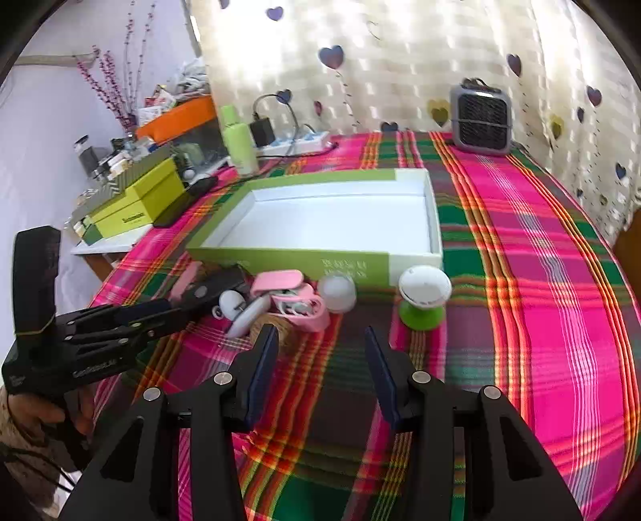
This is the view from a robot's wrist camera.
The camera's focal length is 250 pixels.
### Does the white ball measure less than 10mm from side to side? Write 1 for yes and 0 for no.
0

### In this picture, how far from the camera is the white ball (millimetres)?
about 174mm

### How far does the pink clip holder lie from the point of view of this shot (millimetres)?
about 179mm

